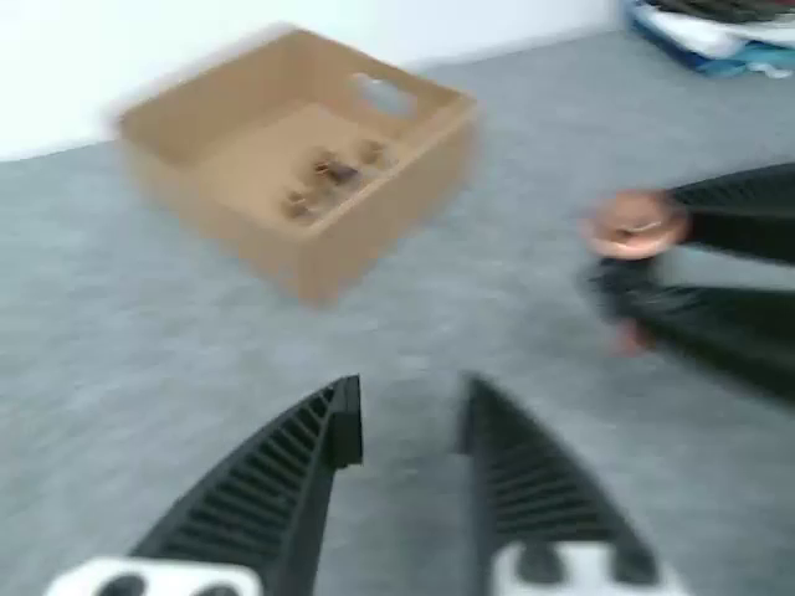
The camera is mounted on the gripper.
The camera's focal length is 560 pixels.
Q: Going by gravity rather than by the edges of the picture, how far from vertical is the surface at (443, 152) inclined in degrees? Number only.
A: 0
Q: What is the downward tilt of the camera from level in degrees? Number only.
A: 50
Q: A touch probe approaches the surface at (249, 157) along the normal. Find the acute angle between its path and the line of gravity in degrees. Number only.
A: 1
